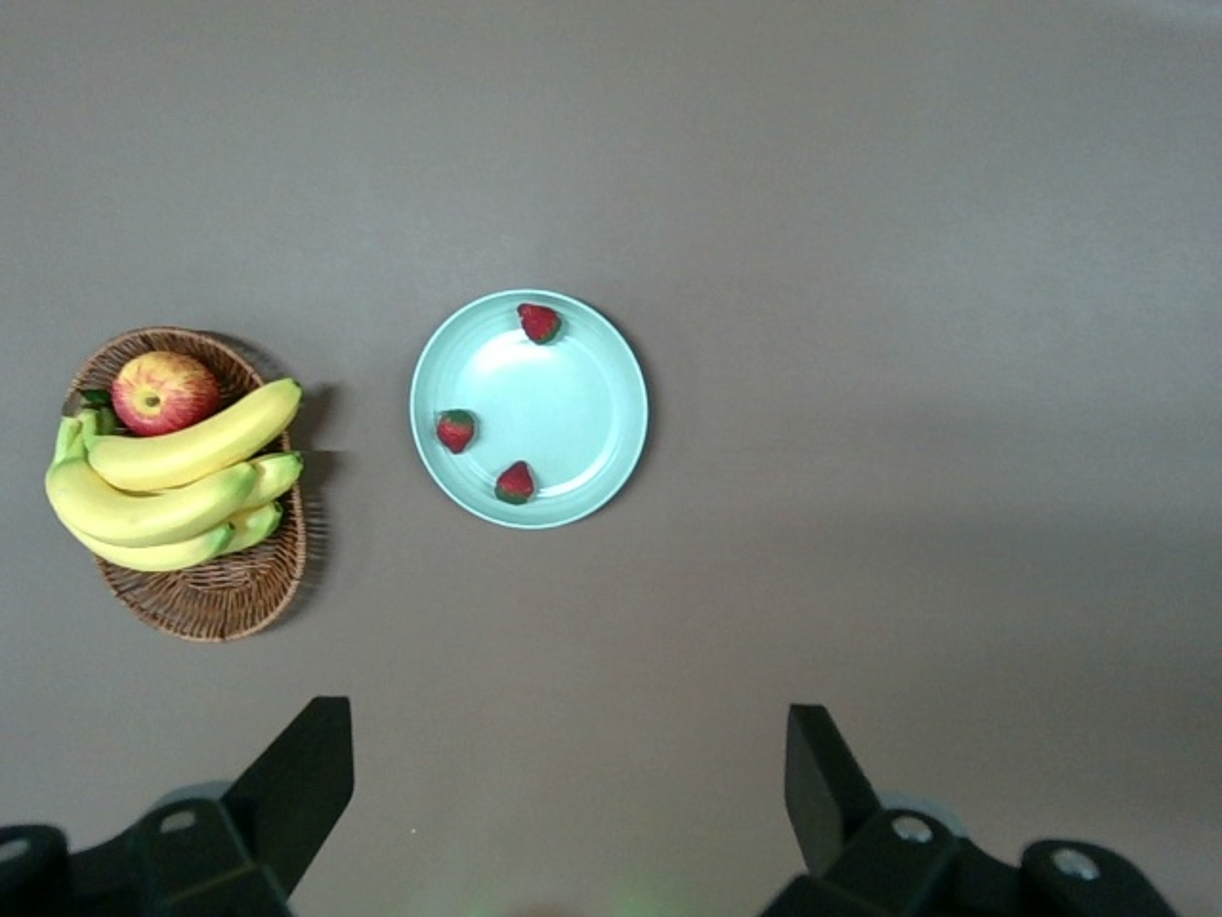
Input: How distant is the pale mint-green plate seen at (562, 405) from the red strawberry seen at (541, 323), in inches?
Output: 2.9 inches.
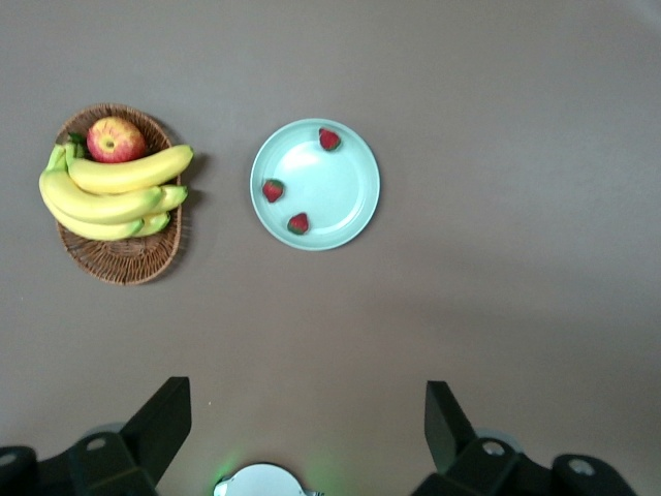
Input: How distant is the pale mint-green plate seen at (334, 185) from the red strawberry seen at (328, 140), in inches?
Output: 2.8 inches.
